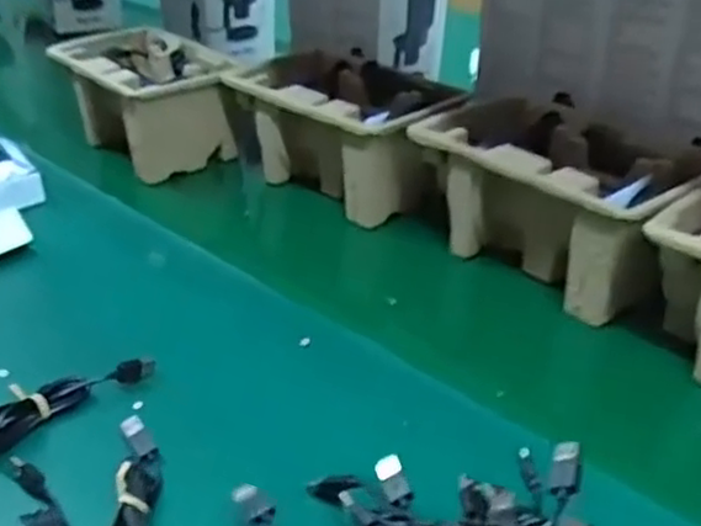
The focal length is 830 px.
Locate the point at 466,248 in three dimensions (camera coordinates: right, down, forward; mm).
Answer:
(103, -13, 769)

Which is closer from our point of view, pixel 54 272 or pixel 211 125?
pixel 54 272

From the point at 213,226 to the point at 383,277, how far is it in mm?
224

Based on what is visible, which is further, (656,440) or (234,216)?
(234,216)

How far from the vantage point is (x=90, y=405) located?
1.859ft

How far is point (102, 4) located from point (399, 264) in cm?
89.8

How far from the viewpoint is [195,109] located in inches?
35.81

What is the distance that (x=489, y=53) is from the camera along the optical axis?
90.4cm

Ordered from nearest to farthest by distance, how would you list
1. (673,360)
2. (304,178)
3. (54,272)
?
(673,360) → (54,272) → (304,178)

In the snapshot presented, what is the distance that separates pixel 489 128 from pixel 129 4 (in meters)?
0.894

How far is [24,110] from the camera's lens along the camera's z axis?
6.244 ft

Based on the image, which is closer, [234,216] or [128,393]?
[128,393]

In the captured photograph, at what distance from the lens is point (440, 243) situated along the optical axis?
0.800m

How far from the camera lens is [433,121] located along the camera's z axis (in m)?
0.760

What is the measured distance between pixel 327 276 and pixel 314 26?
1.153 feet

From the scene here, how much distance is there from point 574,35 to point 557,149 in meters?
0.171

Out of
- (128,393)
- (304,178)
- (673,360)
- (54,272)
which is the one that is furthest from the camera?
(304,178)

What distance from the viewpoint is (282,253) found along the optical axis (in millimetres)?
896

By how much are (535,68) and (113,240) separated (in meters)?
0.461

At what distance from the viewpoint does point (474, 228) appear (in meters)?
0.745

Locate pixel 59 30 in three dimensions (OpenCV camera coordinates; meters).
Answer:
(-0.504, -0.403, 1.418)

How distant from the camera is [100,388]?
1.895 ft

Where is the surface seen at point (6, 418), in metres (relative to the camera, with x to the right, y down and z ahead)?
(-0.228, 0.103, 0.526)
